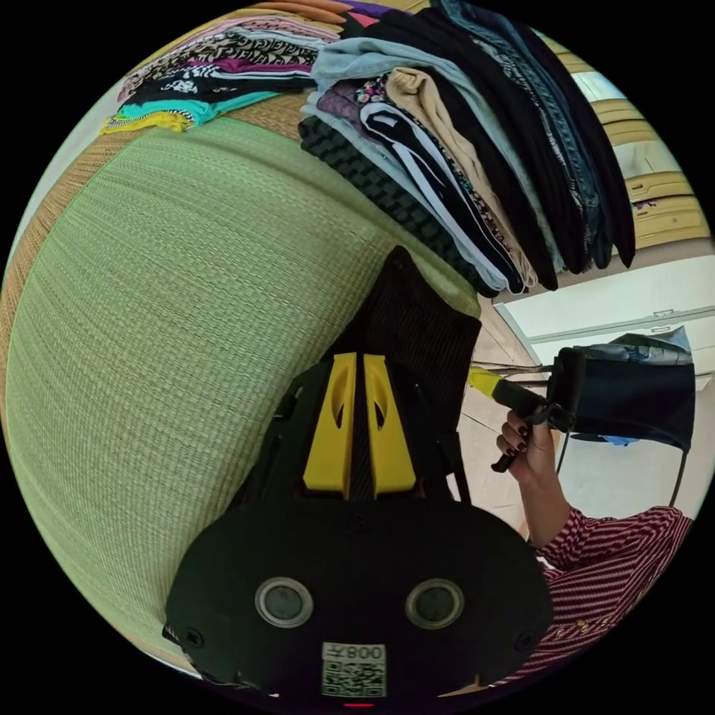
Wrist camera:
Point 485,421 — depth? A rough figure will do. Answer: It's 1.13 metres away.
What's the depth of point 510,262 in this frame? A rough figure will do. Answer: Approximately 0.23 metres.
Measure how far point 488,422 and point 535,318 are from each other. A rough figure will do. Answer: approx 0.79 metres
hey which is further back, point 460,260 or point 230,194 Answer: That's point 460,260.
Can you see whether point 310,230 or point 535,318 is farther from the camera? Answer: Point 535,318 is farther.
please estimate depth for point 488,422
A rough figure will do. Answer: The depth is 1.14 metres.
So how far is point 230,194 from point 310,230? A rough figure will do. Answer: The distance is about 0.11 metres.
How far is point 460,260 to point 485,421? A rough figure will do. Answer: Approximately 1.18 metres.
